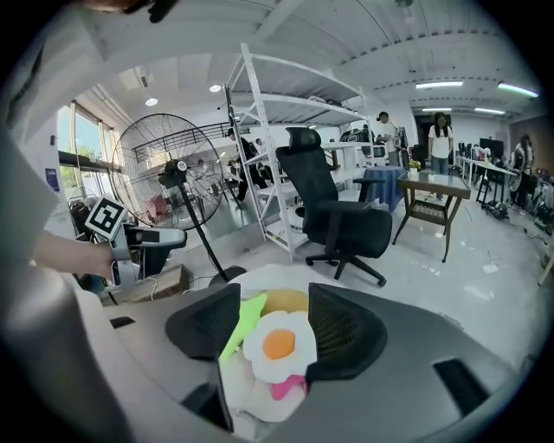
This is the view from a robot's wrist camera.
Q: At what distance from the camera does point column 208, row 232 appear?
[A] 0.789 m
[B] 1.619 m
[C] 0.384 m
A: B
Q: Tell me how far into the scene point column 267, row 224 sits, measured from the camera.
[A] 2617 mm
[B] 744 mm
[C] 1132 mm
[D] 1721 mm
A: D
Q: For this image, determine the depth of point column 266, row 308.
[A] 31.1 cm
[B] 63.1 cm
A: B
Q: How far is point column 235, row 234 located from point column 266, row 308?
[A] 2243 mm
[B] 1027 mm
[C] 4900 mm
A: B
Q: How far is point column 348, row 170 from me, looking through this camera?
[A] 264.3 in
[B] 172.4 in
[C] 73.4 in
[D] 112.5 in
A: C
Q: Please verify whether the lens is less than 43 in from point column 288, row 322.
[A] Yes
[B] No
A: A
